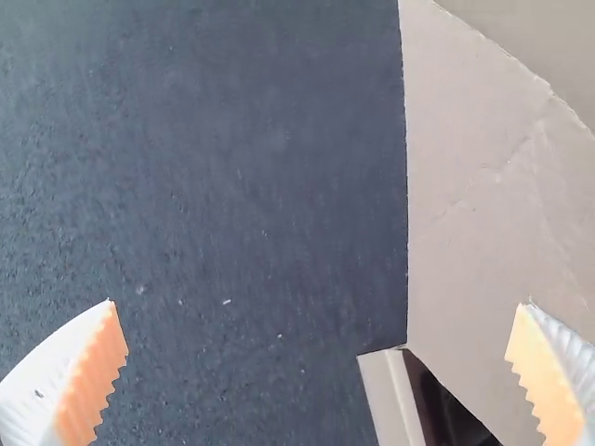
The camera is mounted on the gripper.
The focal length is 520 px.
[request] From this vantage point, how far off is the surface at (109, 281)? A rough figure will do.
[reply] 26 cm.
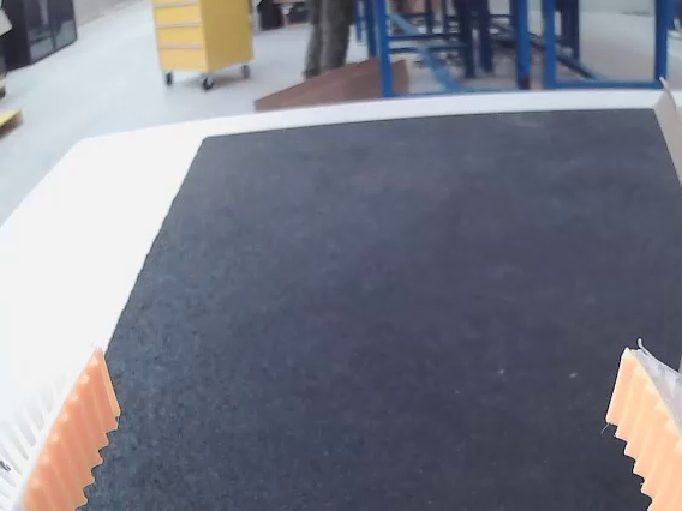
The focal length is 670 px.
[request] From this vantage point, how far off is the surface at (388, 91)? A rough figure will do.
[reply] 296 cm.
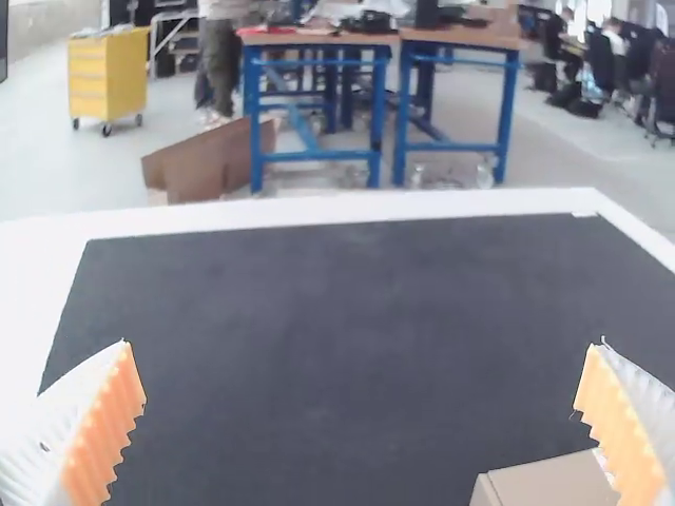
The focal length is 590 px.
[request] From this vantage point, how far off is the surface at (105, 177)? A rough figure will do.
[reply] 315 cm.
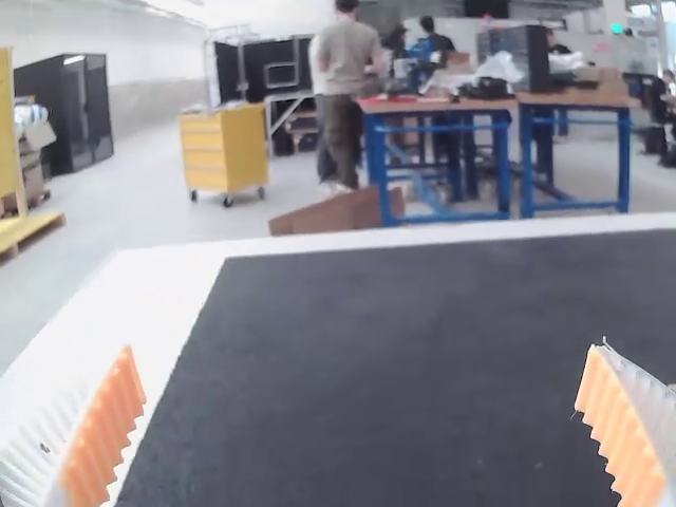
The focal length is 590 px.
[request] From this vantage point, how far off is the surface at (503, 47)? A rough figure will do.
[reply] 302 cm.
